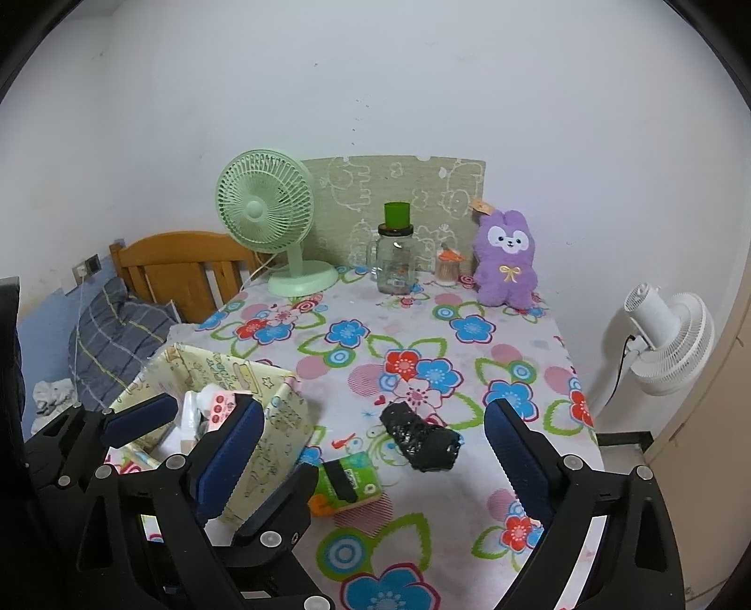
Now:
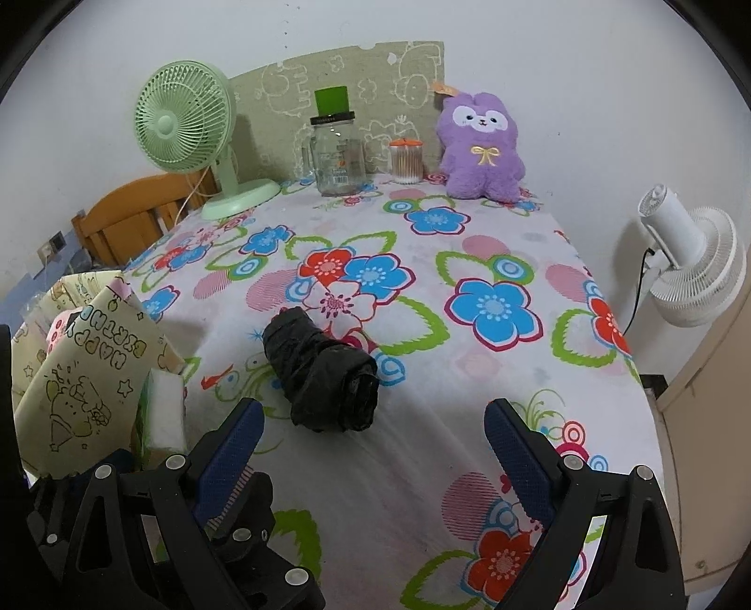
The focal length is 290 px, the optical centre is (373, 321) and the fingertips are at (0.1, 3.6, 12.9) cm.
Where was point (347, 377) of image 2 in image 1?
[449, 445]
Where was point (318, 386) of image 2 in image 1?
[434, 450]
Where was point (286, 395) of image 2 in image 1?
[402, 453]
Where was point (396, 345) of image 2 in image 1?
[457, 424]
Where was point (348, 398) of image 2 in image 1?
[448, 455]
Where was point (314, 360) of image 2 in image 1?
[427, 436]
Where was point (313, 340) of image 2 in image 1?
[421, 423]
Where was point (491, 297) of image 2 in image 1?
[509, 393]
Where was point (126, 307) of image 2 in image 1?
[296, 396]
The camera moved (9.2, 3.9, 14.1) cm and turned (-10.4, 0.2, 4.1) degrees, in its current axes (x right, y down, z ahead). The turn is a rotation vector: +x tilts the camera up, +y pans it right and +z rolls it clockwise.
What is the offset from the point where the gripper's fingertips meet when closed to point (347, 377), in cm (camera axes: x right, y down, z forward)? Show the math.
Match in image 1: (449, 445)
Lens distortion: too large to triangulate
Depth by eye ≈ 13.2 cm
Right of the camera = (x - centre x) × depth / focal length = (347 - 373) × 13.2 / 290 = -1.2 cm
Down from the camera = (y - centre y) × depth / focal length = (377 - 321) × 13.2 / 290 = 2.5 cm
From the fingertips = (right, down, depth) - fingertips = (-1.2, 2.5, 13.2) - (0.1, 3.6, 12.9) = (-1.3, -1.1, 0.3) cm
Between the fingers? maybe
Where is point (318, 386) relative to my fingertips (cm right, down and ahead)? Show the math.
Match in image 1: (434, 450)
Lens distortion: too large to triangulate
Depth by eye ≈ 13.8 cm
Right of the camera = (x - centre x) × depth / focal length = (318 - 373) × 13.8 / 290 = -2.6 cm
Down from the camera = (y - centre y) × depth / focal length = (386 - 321) × 13.8 / 290 = 3.1 cm
From the fingertips = (right, down, depth) - fingertips = (-2.6, 3.1, 13.8) - (0.1, 3.6, 12.9) = (-2.7, -0.5, 0.9) cm
Between the fingers? maybe
